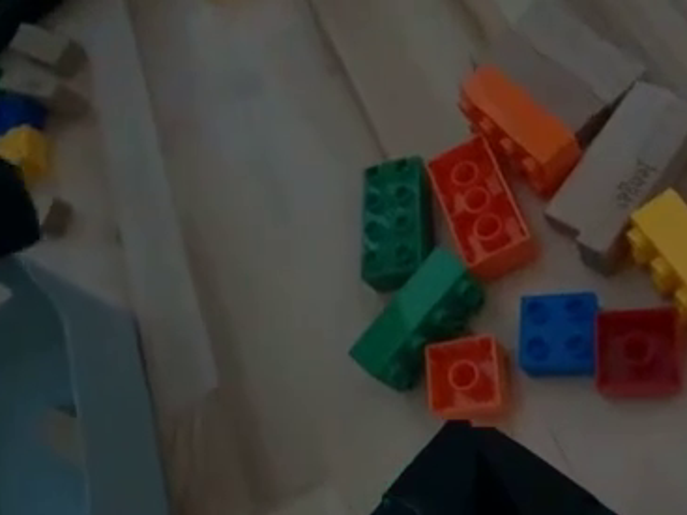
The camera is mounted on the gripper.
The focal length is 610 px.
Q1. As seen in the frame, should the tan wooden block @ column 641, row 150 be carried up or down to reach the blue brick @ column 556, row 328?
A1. down

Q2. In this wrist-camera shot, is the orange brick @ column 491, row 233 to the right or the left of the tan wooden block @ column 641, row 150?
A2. left

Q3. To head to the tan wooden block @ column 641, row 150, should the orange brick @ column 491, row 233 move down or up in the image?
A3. up

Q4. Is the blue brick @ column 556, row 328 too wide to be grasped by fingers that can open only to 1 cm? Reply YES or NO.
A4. YES

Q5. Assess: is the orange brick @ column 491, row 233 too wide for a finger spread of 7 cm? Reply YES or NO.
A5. NO

